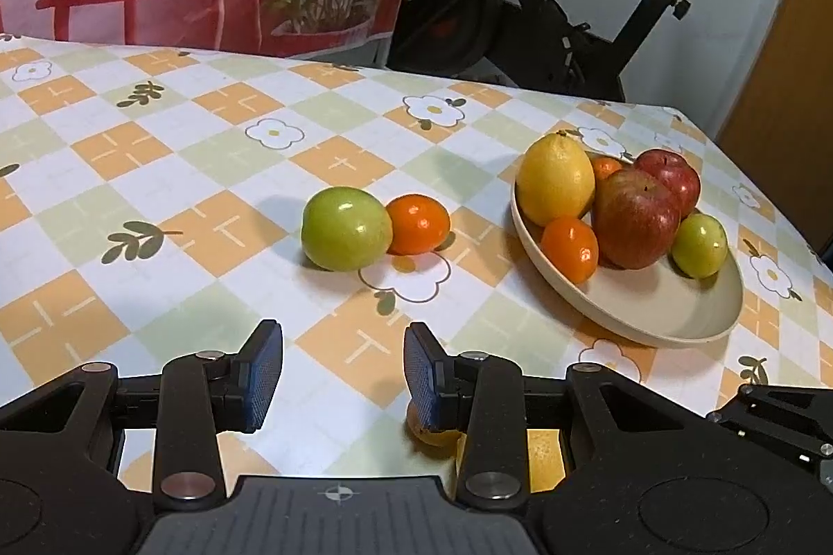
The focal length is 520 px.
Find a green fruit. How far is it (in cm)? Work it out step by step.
Position in the image: (344, 228)
Endpoints: (301, 228), (391, 228)
Span in pixels = 391 - 301 = 90 px
Physical span ~ 4.7 cm
Distance from the camera = focal length * physical span / span in pixels = 520 * 4.7 / 90 = 27.2 cm
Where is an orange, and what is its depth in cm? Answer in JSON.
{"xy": [567, 240], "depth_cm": 28.7}
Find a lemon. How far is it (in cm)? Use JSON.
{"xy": [556, 172], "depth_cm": 30.4}
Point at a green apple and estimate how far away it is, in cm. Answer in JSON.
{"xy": [698, 250], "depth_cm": 30.3}
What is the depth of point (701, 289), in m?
0.312
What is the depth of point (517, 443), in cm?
6.9
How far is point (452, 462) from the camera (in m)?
0.205
